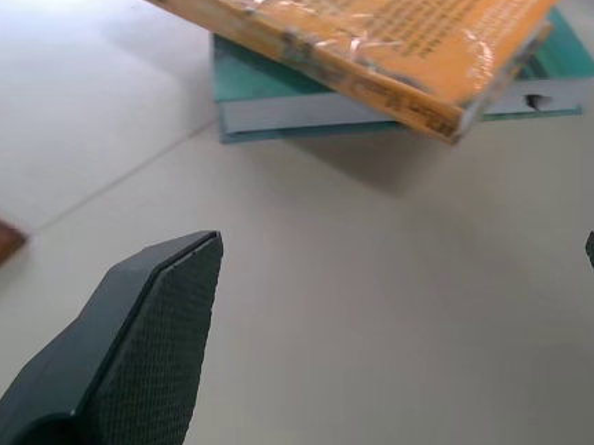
relative depth pixel (x=10, y=14) wrt pixel (x=312, y=101): 8 centimeters
pixel (x=212, y=241) distance to camera: 9 centimeters
point-to-point distance pixel (x=212, y=241)–pixel (x=10, y=14): 37 centimeters
more distant: pixel (x=495, y=15) or pixel (x=55, y=22): pixel (x=55, y=22)
range to pixel (x=290, y=200): 28 centimeters
pixel (x=72, y=363) camera range: 6 centimeters
estimated 3D distance, pixel (x=55, y=22) to pixel (x=290, y=200): 22 centimeters
